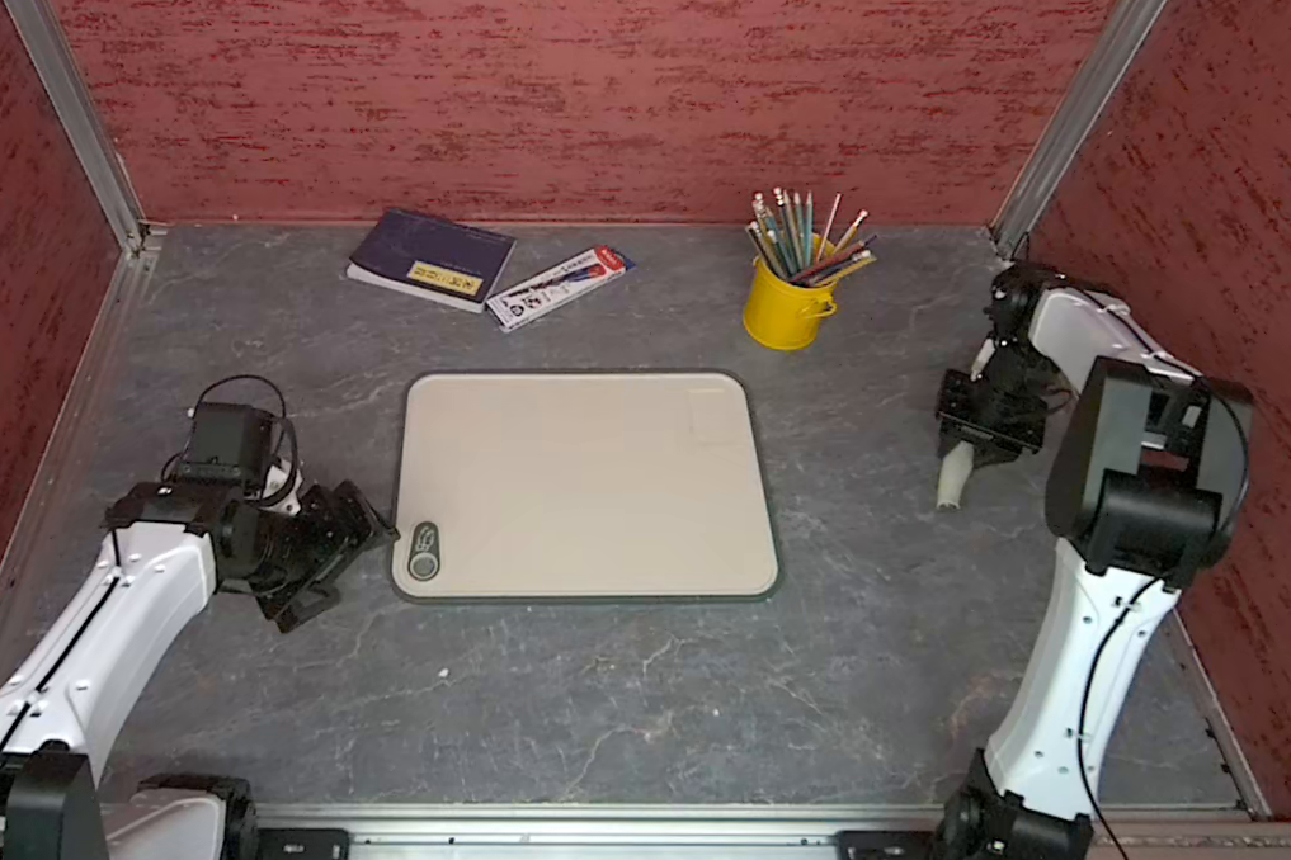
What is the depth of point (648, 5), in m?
1.015
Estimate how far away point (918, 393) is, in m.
1.079
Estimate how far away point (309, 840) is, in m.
0.769
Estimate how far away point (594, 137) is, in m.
1.157
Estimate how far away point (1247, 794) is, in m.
0.850
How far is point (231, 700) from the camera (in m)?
0.849
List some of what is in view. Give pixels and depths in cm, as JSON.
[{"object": "dark purple book", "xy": [420, 258], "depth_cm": 118.2}]
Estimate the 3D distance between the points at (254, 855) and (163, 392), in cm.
53.2
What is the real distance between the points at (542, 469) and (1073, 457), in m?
0.520
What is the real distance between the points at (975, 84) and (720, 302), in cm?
39.7
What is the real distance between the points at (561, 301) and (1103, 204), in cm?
65.0
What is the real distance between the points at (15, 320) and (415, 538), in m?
0.506
